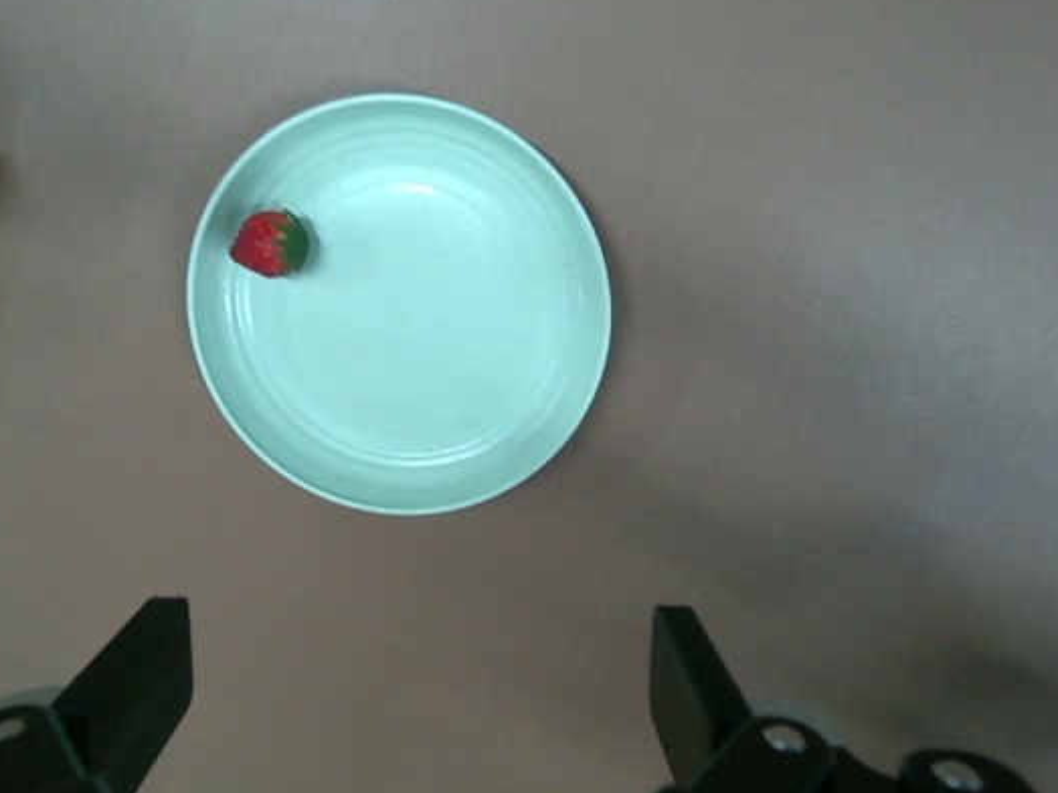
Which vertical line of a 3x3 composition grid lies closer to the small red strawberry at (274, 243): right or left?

left

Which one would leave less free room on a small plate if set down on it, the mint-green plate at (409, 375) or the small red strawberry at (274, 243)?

the mint-green plate

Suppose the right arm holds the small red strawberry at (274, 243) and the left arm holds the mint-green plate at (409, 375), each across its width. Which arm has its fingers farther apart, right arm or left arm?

left arm

